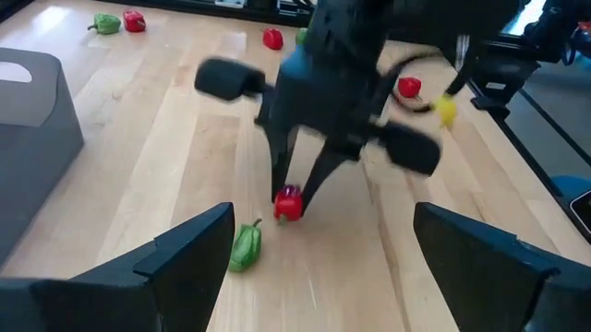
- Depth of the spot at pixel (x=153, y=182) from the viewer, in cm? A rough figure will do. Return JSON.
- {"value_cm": 28}
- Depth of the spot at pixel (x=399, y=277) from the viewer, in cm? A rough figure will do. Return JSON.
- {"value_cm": 25}
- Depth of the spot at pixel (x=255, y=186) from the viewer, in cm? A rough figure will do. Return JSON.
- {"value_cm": 29}
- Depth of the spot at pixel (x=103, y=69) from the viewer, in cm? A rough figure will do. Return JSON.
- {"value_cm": 38}
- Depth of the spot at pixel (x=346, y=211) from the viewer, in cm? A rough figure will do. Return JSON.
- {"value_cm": 29}
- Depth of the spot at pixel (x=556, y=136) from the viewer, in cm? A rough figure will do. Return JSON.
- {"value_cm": 193}
